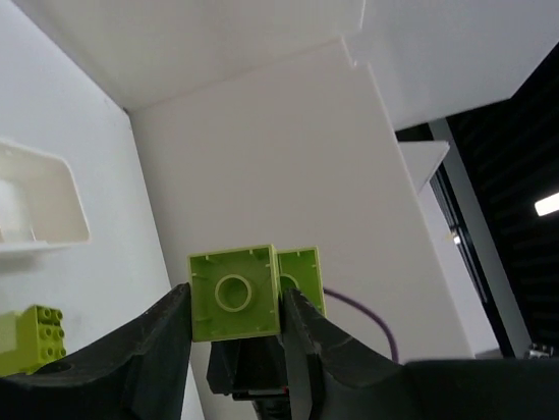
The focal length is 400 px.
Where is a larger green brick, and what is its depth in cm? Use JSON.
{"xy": [233, 282], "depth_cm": 14.4}
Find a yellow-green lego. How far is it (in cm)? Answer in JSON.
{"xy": [14, 342], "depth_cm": 31.4}
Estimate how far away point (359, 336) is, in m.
0.807
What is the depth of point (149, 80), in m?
0.827
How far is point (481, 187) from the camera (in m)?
3.606
